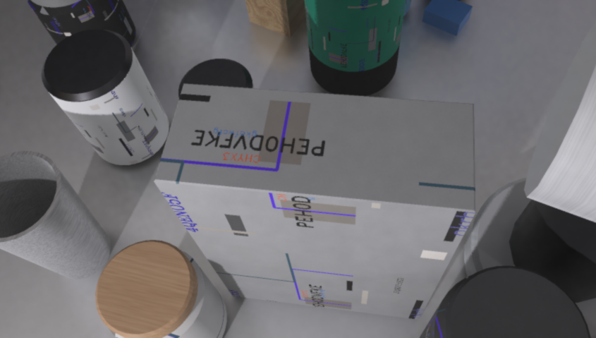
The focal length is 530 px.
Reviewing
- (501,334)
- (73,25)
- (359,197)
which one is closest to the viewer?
(359,197)

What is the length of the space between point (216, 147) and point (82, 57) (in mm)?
225

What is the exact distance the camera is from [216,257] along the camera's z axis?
345 millimetres

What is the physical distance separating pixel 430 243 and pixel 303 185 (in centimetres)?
7.7

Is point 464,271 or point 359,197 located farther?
point 464,271

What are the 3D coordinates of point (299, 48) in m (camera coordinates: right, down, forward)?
(0.002, -0.126, 0.553)

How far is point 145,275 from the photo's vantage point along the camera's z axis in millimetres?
338

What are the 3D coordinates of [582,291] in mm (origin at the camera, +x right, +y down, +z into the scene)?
(190, 82, 352)

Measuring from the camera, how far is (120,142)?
460 mm

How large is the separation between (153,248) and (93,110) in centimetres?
13.8

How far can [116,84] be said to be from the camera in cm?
41.0

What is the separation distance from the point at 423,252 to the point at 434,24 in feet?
1.111

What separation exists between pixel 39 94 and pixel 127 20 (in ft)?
0.394

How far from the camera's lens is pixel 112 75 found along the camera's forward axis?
41.0cm

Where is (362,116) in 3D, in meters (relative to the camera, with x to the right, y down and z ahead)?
(0.032, -0.026, 0.260)

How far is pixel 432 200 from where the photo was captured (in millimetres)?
236

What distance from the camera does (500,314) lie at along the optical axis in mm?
284

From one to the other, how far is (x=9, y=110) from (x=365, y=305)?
0.411 metres

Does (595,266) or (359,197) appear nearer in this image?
(359,197)

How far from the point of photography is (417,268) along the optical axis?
1.006 ft

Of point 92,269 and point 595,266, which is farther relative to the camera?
point 92,269

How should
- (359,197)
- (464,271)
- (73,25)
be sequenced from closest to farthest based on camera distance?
(359,197) < (464,271) < (73,25)

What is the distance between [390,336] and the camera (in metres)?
0.406
